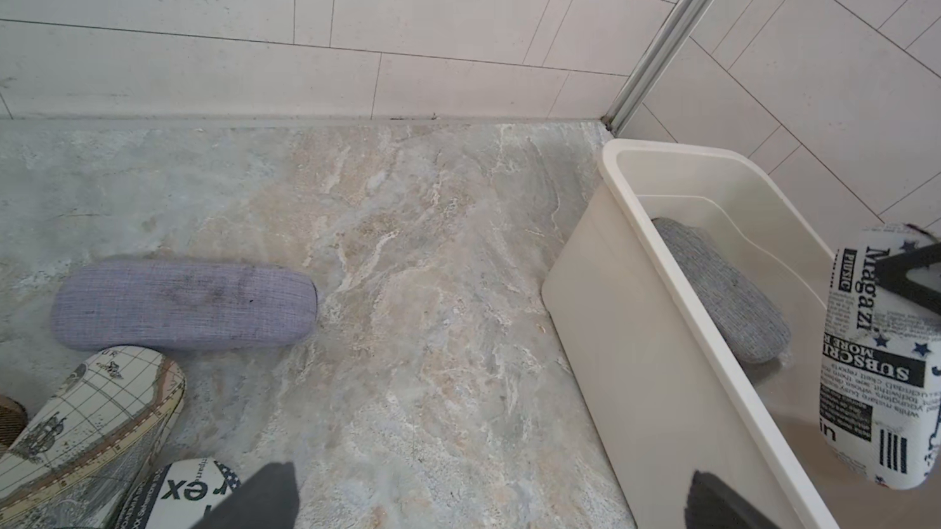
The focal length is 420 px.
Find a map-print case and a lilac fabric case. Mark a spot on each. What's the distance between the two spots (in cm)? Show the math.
Map-print case: pixel (69, 462), depth ≈ 22.5 cm
Lilac fabric case: pixel (186, 313), depth ≈ 29.0 cm
Difference across the image ≈ 6.5 cm
Depth difference = 29.0 - 22.5 = 6.5 cm
Total distance = √(difference across the image² + depth difference²) = √(6.5² + 6.5²) = 9.2 cm
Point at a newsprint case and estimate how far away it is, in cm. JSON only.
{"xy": [880, 384], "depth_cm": 27.6}
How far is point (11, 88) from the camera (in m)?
0.367
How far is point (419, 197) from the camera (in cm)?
48.1
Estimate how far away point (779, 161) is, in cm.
59.1
